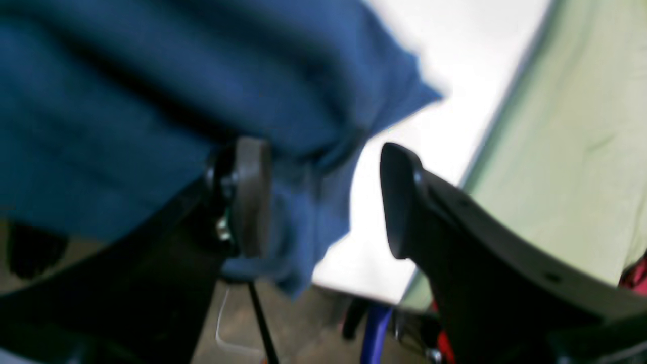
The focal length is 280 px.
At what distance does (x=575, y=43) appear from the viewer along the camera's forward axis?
234mm

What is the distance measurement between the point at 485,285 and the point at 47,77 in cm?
16.3

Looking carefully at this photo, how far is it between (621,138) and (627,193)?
0.281 ft

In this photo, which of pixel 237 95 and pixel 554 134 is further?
pixel 554 134

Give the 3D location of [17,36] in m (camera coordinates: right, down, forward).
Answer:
(-0.115, -0.055, 0.101)

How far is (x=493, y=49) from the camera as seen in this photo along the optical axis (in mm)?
207

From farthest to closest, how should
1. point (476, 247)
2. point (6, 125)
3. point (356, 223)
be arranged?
1. point (356, 223)
2. point (6, 125)
3. point (476, 247)

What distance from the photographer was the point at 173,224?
0.225 ft

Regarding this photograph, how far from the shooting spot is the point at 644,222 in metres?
0.372

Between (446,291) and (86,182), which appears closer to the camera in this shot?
(446,291)

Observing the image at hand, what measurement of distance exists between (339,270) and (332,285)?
1.2 centimetres

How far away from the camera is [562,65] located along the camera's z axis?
0.234 m

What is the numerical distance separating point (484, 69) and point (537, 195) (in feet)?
0.467

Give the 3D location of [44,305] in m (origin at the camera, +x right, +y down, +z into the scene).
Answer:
(-0.048, 0.021, 0.047)

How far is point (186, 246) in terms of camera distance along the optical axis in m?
0.073

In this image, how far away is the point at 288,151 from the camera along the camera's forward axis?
148 mm

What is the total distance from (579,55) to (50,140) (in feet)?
1.219

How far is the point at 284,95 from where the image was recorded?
5.45 inches

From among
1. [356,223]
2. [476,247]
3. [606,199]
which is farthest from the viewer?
[606,199]

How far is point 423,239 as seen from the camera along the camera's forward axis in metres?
0.082

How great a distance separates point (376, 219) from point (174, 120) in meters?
0.137

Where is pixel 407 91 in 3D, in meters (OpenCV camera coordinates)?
(0.052, -0.057, 0.175)
